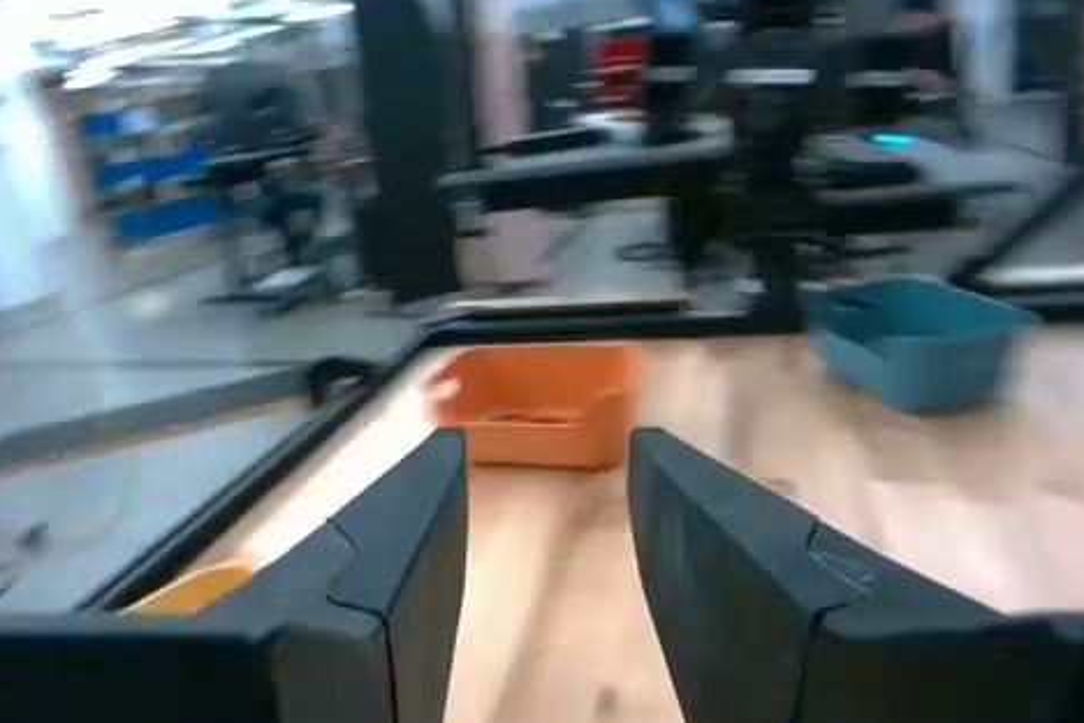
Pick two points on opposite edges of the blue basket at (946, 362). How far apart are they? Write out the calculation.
Actual span ≈ 16.0 cm
Edges: (803, 307), (1003, 374)
Span in the image = √((1003 − 803)² + (374 − 307)²) = 211 px
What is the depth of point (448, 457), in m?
0.094
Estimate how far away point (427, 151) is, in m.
3.721
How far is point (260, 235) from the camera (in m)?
5.227
